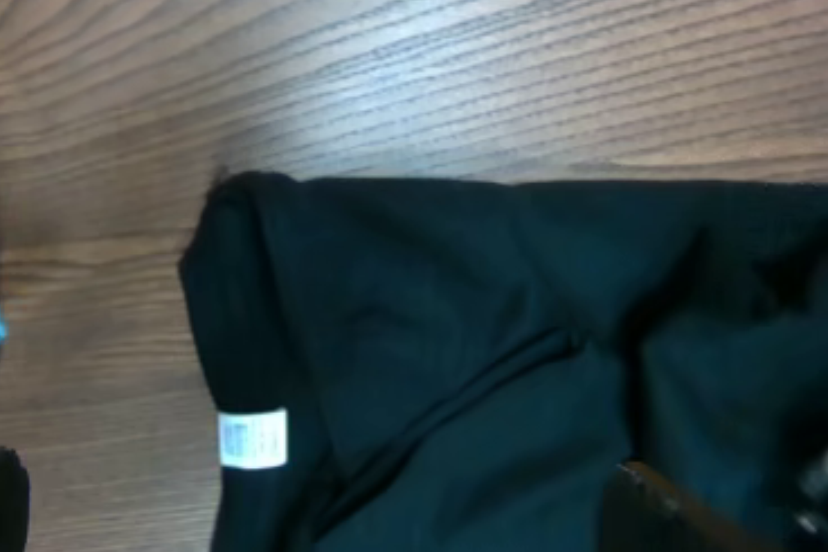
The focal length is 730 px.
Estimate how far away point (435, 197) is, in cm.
33.4
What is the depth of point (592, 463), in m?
0.345
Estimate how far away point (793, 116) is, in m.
0.346
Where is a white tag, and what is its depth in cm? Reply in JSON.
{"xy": [253, 431], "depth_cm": 34.2}
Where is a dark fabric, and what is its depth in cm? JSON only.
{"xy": [502, 336], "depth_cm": 33.8}
